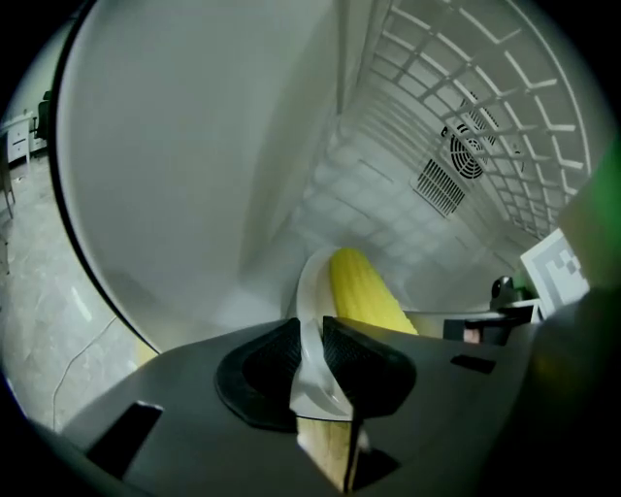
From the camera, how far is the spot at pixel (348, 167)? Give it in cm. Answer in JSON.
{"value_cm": 17.7}
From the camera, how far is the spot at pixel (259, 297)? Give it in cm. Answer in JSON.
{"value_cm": 11.1}
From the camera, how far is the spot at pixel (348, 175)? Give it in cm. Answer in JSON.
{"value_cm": 18.1}
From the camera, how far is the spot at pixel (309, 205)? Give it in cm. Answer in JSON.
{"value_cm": 20.7}
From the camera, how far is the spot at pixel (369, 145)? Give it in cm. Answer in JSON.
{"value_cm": 15.9}
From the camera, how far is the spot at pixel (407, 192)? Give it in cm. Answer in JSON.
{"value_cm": 18.1}
